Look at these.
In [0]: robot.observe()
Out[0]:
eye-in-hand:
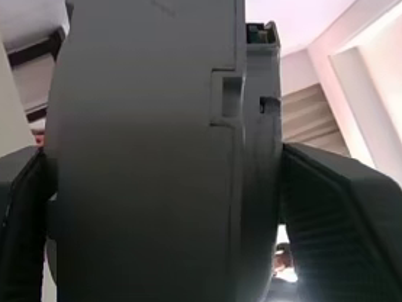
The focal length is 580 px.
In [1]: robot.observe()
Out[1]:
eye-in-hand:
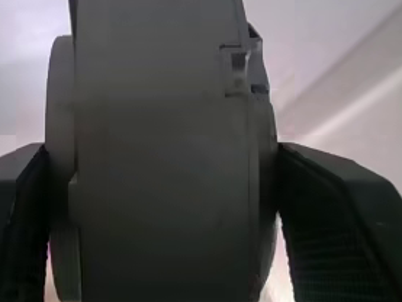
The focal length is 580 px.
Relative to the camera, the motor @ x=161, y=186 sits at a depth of 0.089 m.
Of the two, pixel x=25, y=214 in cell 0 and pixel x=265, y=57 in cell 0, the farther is pixel x=265, y=57 in cell 0.
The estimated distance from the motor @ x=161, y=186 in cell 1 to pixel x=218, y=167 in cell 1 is 0.009 m.
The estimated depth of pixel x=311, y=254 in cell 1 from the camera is 0.091 m.
